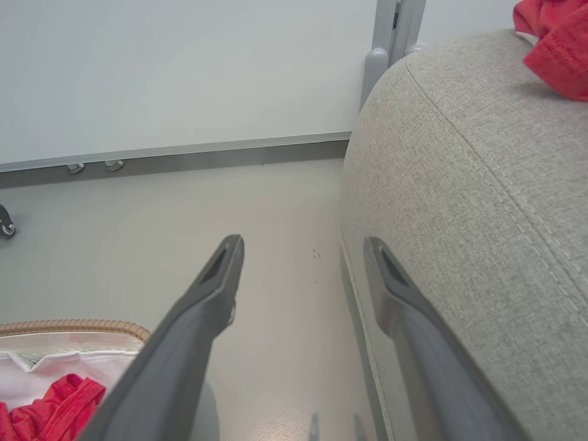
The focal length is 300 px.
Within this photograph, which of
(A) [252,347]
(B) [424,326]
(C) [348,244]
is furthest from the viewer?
(A) [252,347]

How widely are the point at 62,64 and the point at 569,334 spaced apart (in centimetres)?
67.8

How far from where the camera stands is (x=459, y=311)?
154 millimetres

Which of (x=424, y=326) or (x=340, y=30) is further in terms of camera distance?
(x=340, y=30)

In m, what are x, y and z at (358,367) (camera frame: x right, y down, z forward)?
(0.085, 0.195, 0.397)

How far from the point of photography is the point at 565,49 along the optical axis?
152 millimetres

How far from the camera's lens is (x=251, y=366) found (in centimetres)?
40.3

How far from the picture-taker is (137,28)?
1.476ft

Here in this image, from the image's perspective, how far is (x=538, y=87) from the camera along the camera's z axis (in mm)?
179

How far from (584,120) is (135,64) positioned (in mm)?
574

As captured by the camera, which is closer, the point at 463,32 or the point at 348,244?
the point at 348,244

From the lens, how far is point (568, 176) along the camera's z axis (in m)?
0.14

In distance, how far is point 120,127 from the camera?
1.865 feet

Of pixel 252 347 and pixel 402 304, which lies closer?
pixel 402 304

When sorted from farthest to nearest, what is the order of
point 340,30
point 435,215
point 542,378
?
point 340,30, point 435,215, point 542,378

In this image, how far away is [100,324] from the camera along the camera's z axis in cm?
30.0

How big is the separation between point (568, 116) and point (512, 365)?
0.14 meters

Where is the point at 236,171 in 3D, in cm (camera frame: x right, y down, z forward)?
(-12.9, -11.0, 67.1)

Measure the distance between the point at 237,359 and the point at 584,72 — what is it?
0.44 metres

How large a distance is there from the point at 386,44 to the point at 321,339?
1.592 feet

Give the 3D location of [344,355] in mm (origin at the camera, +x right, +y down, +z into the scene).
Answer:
(69, 184, 408)

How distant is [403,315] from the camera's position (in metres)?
0.08

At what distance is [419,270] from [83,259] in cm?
57.4
